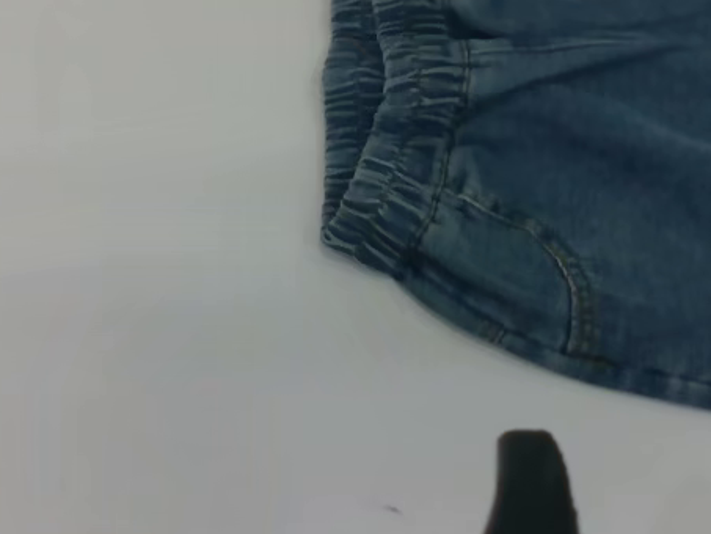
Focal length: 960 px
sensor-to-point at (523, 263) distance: 41.1 cm
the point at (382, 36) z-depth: 45.0 cm
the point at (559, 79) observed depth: 43.7 cm
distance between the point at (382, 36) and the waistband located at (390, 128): 4.7 cm
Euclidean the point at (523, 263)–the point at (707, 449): 10.7 cm
